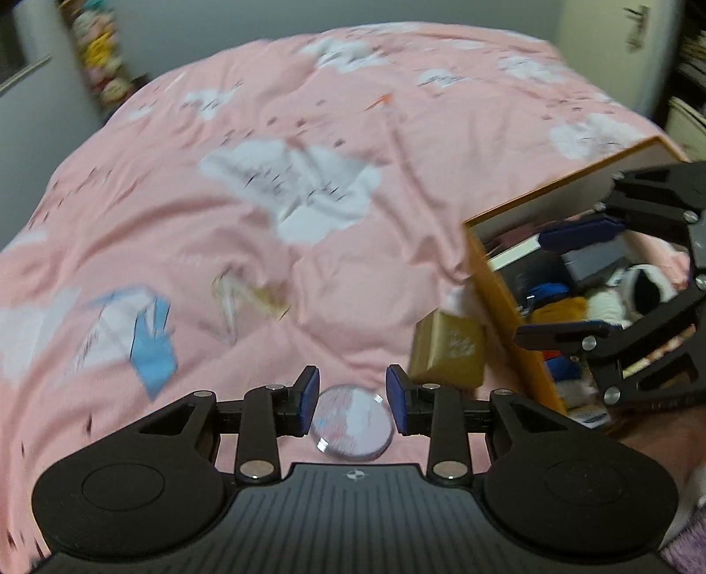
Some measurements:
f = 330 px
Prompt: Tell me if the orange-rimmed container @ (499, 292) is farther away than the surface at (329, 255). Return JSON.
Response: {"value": false}

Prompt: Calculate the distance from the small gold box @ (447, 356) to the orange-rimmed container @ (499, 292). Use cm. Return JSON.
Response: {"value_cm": 7.0}

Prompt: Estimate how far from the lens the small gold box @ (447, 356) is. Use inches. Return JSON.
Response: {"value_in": 10.6}

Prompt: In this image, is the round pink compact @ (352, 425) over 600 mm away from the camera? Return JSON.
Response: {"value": false}

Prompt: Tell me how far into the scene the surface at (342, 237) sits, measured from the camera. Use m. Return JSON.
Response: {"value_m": 0.391}

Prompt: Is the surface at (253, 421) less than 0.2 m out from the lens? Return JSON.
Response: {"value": true}

